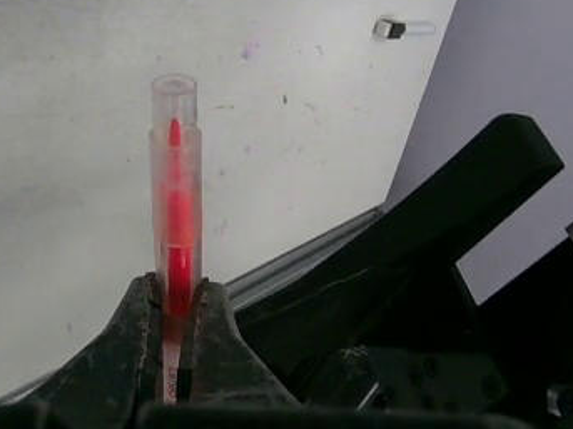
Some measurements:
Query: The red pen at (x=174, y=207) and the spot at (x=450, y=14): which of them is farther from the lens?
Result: The spot at (x=450, y=14)
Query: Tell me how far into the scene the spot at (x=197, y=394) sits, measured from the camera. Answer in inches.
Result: 3.2in
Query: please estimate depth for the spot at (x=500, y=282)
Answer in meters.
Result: 0.764m
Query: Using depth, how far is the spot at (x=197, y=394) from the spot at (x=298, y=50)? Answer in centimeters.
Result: 39.9cm
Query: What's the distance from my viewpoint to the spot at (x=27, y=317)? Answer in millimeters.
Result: 345mm
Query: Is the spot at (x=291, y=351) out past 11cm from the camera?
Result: Yes
